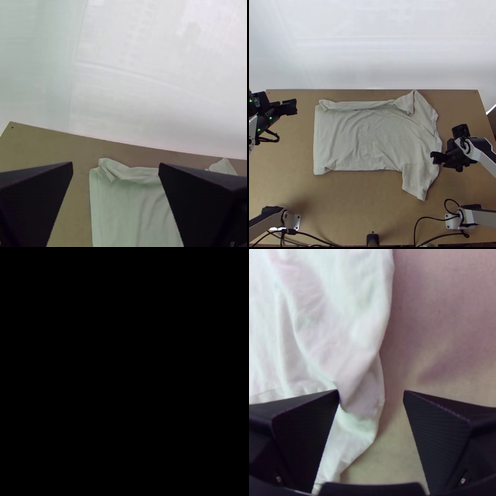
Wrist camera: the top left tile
Could you figure out which of point (53,26) and point (181,47) is farther away? Answer: point (181,47)
Checking: how far is point (213,36) from my camera right now (cm)? Answer: 33.7 cm
Where along the depth axis is the shirt located at (131,206), counting from the camera (cm)? Answer: 36.5 cm
Looking at this photo, is point (37,190) farther from the camera than point (145,30)? Write 1 for yes and 0 for no. Answer: 0
